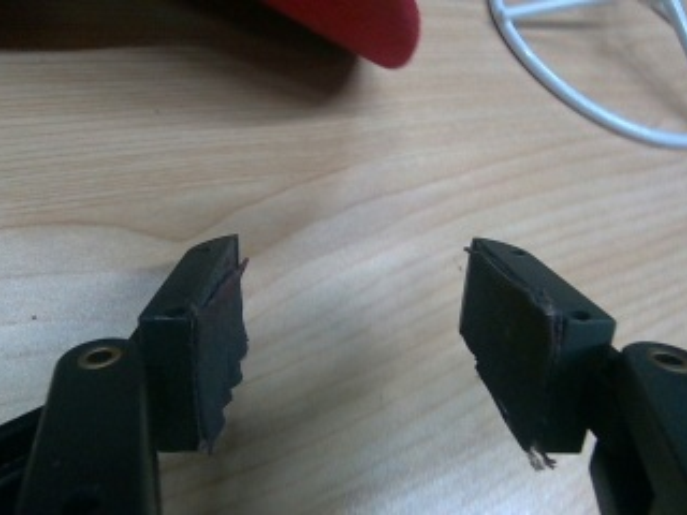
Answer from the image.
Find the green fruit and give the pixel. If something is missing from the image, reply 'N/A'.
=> N/A
